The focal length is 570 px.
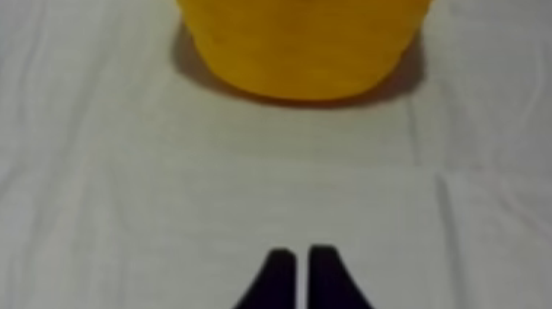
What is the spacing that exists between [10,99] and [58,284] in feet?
0.512

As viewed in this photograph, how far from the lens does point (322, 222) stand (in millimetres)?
315

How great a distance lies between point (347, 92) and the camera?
1.211 feet

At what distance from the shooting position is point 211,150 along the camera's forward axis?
1.129 feet

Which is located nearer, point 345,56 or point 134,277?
point 134,277

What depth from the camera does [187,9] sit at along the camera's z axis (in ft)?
1.093

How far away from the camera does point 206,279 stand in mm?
287

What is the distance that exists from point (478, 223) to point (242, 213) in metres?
0.138

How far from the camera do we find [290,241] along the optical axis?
0.305 metres

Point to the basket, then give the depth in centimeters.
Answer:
(306, 31), 31.6 centimeters

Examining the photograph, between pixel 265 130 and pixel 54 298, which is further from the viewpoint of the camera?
pixel 265 130

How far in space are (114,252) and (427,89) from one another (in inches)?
9.46

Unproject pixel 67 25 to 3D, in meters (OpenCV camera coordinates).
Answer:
(-0.167, -0.102, 0.423)

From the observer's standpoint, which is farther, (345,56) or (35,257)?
(345,56)

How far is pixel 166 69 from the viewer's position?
391 mm

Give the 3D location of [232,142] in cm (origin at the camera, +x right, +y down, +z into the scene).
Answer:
(-2.7, -0.8, 35.0)

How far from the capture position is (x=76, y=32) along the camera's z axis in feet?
1.367

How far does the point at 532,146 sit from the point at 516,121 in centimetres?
2.4
